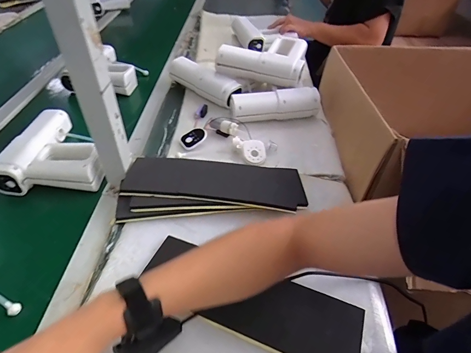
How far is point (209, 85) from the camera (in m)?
0.775
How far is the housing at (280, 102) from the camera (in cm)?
73.3
